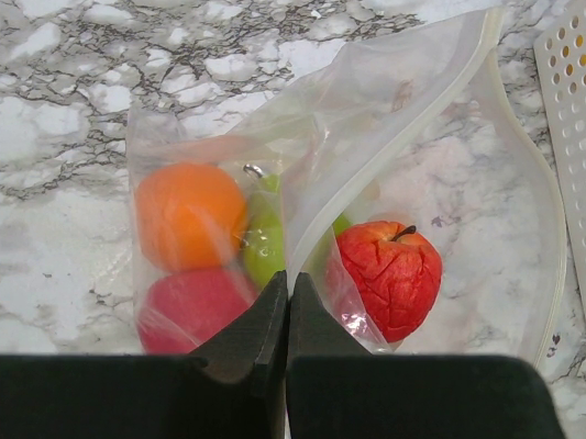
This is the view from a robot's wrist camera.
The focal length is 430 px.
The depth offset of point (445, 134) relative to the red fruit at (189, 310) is 9.7 cm.
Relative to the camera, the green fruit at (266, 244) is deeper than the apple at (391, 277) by 4.9 cm.
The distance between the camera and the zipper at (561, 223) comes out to 34.9 cm.
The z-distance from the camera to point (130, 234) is 32.3 cm.
